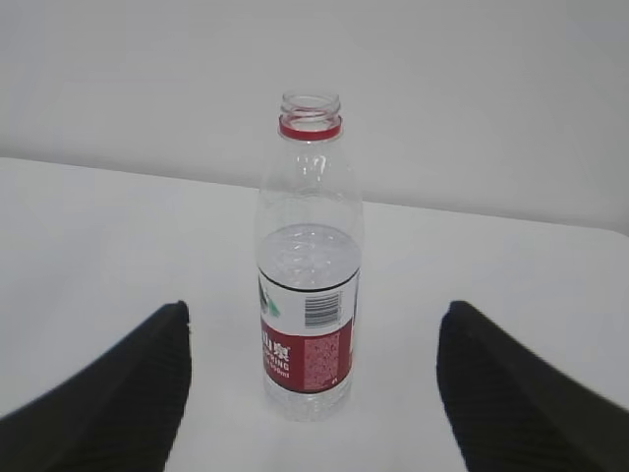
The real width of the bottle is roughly 6.0 centimetres.
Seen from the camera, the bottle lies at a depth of 25.2 centimetres.
